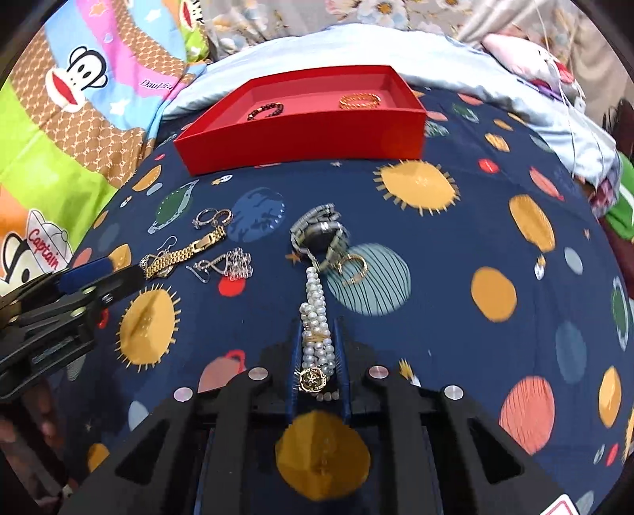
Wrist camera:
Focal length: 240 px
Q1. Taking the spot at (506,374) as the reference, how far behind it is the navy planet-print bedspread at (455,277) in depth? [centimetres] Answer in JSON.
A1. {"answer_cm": 3.7}

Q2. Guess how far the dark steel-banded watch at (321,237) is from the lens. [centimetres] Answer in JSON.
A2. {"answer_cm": 14.2}

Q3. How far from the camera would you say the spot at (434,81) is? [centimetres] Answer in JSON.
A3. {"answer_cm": 29.7}

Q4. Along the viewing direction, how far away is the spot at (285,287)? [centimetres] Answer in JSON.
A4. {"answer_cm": 14.7}

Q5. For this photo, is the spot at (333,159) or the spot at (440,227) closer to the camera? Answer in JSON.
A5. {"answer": "spot at (440,227)"}

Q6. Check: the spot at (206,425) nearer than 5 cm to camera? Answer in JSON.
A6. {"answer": false}

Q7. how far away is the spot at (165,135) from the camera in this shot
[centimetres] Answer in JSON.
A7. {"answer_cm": 42.1}

